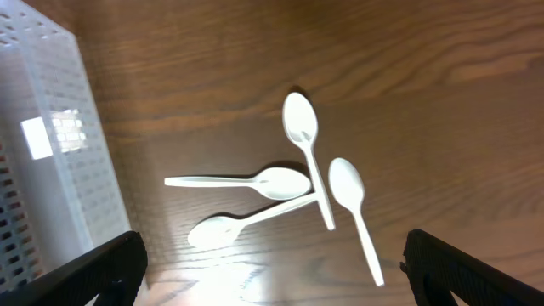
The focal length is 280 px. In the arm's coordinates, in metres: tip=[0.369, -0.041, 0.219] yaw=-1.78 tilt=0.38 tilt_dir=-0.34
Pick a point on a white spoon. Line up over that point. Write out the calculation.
White spoon: pixel (280, 183)
Where the gripper would land: (260, 171)
Offset right in the picture ≈ 0.024 m
Offset up in the picture ≈ -0.014 m
Picture right, in the arm's axes = (cos(yaw), sin(yaw)) = (cos(-1.78), sin(-1.78)) = (-0.208, -0.978)
Picture up, in the arm's axes = (-sin(yaw), cos(yaw)) = (0.978, -0.208)
Move = offset right × picture right + offset up × picture up = 0.024 × (-0.208, -0.978) + (-0.014) × (0.978, -0.208) = (-0.019, -0.021) m
New position = tip + move = (0.369, -0.041) + (-0.019, -0.021) = (0.350, -0.062) m
Distance to move = √((-0.019)² + (-0.021)²) = 0.028 m
Lined up already (within 0.02 m)? 0.028 ≥ 0.02, so no
